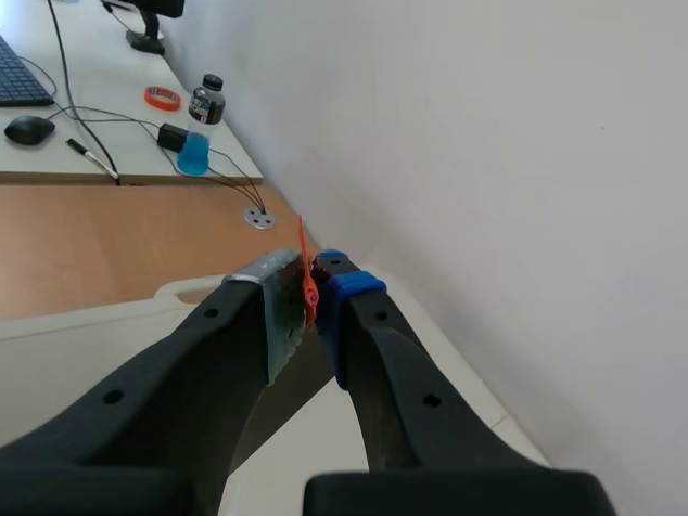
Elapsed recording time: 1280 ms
**Question:** Find the depth of the mouse at <27, 129>. I need it in meters. Number only.
**Answer:** 0.812

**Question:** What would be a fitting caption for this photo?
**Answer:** A black gripper reaches out in front of a white wall and a cluttered desk.

**Question:** In three-dimensional space, how far apart are the point at <308, 282> and the spot at pixel <211, 362>, in meters? Number only.
**Answer:** 0.045

**Question:** Give the depth of the bottle at <198, 133> relative to the camera. I need it in meters. Number only.
**Answer:** 0.943

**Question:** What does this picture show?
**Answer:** A black two-fingered gripper with a thin orange-red item between its tips is seen over a pale surface, with a desk holding computer accessories and a bottle in the background beside a white wall.

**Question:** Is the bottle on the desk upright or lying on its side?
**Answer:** Upright

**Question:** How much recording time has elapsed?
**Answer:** The elapsed recording time is 1280 ms.

